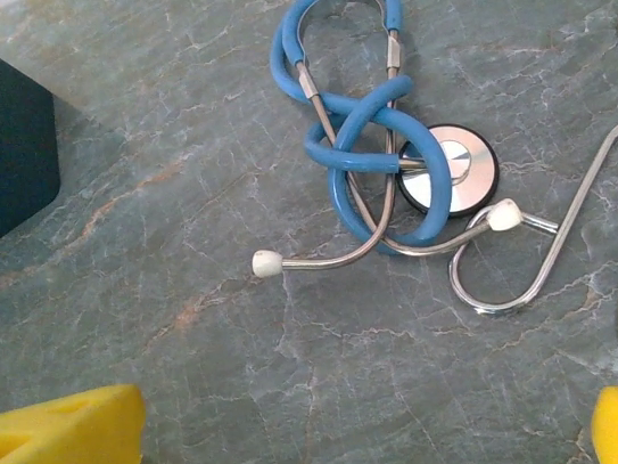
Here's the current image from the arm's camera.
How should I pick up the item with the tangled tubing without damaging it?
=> Lift it gently by the soft tubing, supporting the metal disc so it doesn't swing or knock against anything.
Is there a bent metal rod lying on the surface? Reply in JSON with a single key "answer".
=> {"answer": "yes"}
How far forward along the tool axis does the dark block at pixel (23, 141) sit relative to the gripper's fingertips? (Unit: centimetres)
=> Approximately 23.5 cm.
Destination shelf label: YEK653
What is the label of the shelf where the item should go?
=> Shelf YEK653
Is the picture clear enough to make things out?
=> Yes, the lighting is fairly even and the main objects are easy to make out, though the image is a little soft.
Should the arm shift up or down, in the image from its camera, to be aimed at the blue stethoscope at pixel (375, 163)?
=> Up.
